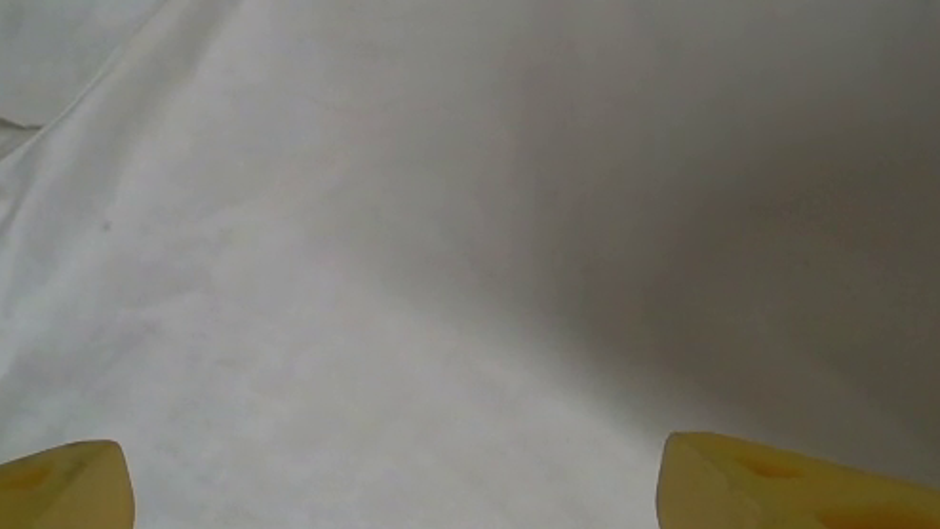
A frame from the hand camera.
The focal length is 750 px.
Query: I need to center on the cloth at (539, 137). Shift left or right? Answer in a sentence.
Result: From the hand's current position, the cloth at (539, 137) is to the right.
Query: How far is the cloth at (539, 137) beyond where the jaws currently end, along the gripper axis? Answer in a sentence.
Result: For the fingertips to be even with the cloth at (539, 137), the arm must advance 7.3 centimeters.
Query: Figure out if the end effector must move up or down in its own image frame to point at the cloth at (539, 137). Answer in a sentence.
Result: In this camera frame, the fingers aim at the cloth at (539, 137) once they move up.
